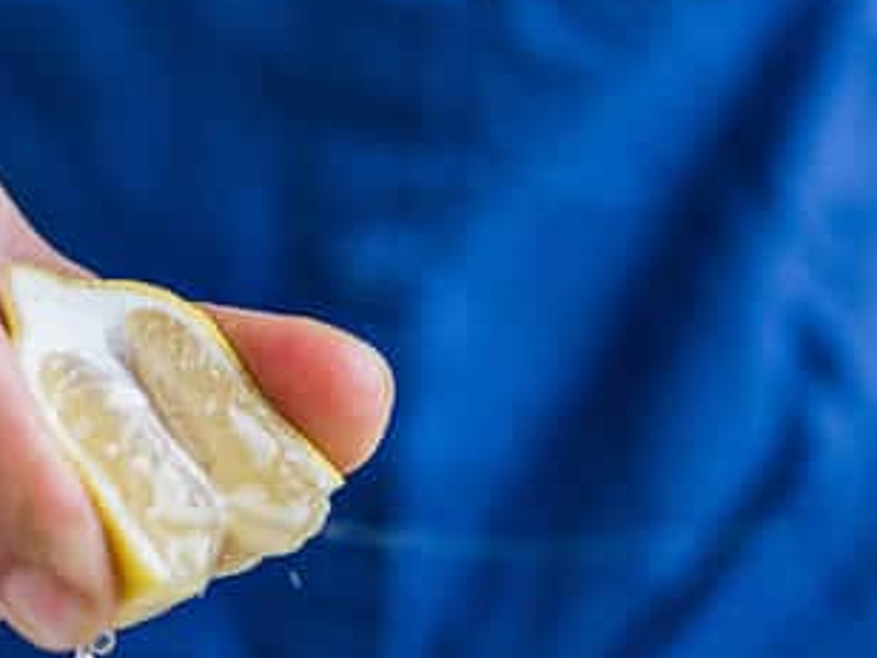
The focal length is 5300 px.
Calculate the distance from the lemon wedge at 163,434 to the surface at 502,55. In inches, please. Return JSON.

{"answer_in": 10.6}

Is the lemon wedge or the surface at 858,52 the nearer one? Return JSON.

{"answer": "lemon wedge"}

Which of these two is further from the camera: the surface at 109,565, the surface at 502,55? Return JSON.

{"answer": "surface at 502,55"}

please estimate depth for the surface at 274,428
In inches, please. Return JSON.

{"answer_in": 24.1}

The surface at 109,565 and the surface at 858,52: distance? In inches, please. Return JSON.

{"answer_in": 12.9}

